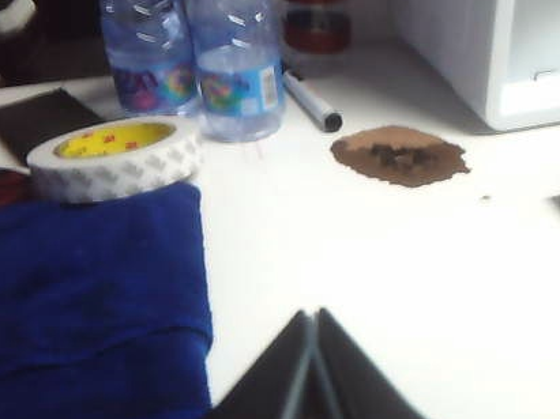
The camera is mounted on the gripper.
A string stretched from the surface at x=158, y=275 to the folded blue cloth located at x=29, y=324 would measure 3 inches.
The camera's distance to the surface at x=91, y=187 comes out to 16 inches.
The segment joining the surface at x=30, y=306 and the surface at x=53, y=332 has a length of 1 inch.
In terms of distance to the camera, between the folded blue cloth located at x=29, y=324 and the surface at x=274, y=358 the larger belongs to the folded blue cloth located at x=29, y=324.
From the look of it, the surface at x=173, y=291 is 13 inches from the camera.
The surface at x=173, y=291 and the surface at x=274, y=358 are 10 inches apart.
